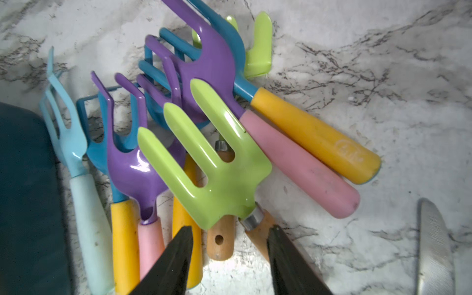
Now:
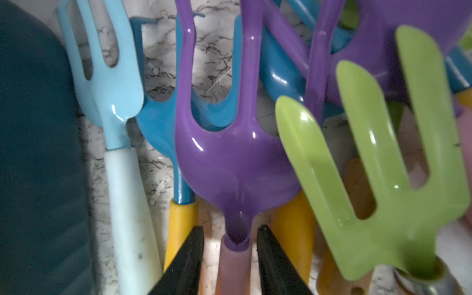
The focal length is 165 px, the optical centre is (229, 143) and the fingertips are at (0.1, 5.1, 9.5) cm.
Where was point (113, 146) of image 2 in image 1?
[74, 174]
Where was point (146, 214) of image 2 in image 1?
[99, 216]
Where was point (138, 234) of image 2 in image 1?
[93, 229]
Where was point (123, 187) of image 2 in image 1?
[82, 199]
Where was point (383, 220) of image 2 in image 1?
[215, 186]
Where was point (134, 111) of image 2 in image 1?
[83, 151]
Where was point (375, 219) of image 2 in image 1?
[209, 186]
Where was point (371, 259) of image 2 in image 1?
[216, 213]
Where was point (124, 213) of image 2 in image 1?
[83, 216]
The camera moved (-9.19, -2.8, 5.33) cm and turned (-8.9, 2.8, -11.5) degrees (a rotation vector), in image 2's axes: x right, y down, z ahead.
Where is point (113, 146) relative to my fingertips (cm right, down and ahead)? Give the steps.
Match in image 1: (74, 174)
Lens distortion: small
Corrected for the turn = (74, 174) rotated by (8.9, -2.8, 11.5) degrees = (58, 115)
Shift in x = 58 - 113 = -55 px
Pixels from centre = 58 - 229 = -171 px
Depth = (focal length * move right - pixels from centre * move ahead) / shift = (165 * (-9.19) - (-171) * 5.33) / (-55) = (-1516.35 - (-911.43)) / (-55) = -604.92 / (-55) = 11.0 cm
Right of the camera = (x - centre x) * depth / focal length = (113 - 229) * 11.0 / 165 = -7.7 cm
Down from the camera = (y - centre y) * depth / focal length = (146 - 143) * 11.0 / 165 = 0.2 cm
Offset = (right, down, depth) - fingertips = (-7.7, 0.2, 11.0) - (0.1, 5.1, 9.5) = (-7.8, -4.9, 1.5) cm
Would the fingertips close on that exact spot? no
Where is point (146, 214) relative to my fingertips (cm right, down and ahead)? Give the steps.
Match in image 1: (99, 216)
Lens distortion: small
Corrected for the turn = (99, 216) rotated by (8.9, -2.8, 11.5) degrees = (82, 162)
Shift in x = 82 - 146 = -64 px
Pixels from centre = 82 - 229 = -147 px
Depth = (focal length * move right - pixels from centre * move ahead) / shift = (165 * (-9.19) - (-147) * 5.33) / (-64) = (-1516.35 - (-783.51)) / (-64) = -732.84 / (-64) = 11.5 cm
Right of the camera: about -5.8 cm
Down from the camera: about 4.7 cm
Offset = (right, down, depth) - fingertips = (-5.8, 4.7, 11.5) - (0.1, 5.1, 9.5) = (-5.9, -0.4, 2.0) cm
Would the fingertips close on that exact spot? no
